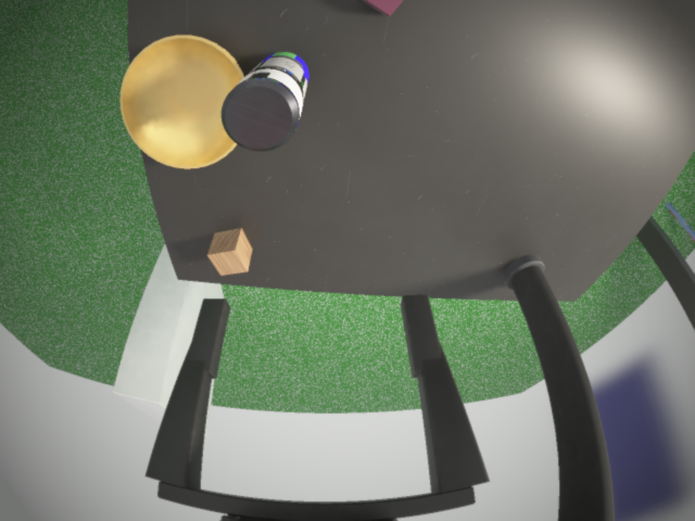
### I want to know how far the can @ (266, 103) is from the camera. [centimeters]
16.4 centimetres.

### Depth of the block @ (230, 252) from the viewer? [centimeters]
38.2 centimetres.

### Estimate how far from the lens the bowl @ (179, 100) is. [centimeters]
25.9 centimetres.

